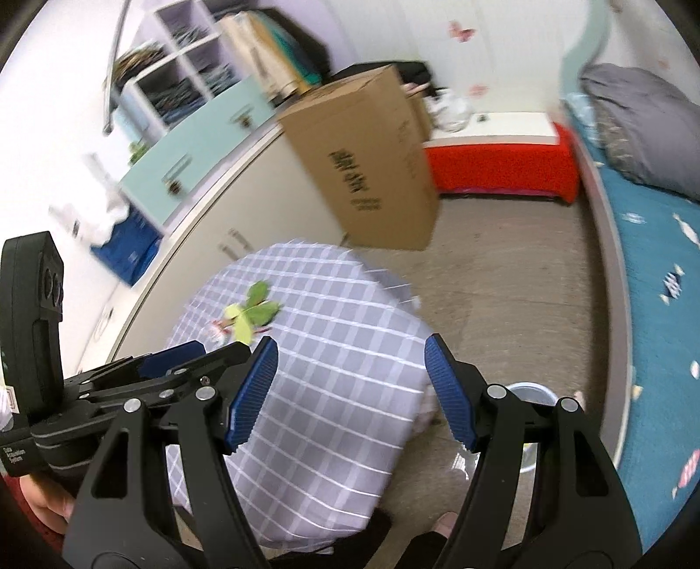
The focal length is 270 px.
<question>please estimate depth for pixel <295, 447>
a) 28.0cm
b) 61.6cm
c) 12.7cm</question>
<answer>a)</answer>
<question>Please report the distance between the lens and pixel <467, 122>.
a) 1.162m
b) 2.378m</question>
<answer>a)</answer>
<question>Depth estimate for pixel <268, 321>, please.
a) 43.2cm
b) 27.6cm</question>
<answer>a)</answer>
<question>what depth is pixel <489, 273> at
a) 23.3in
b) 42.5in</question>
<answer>b)</answer>
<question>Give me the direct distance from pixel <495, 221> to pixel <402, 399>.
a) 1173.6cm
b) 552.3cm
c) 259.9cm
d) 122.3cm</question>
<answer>d)</answer>
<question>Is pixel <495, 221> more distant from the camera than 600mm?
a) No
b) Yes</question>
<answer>b)</answer>
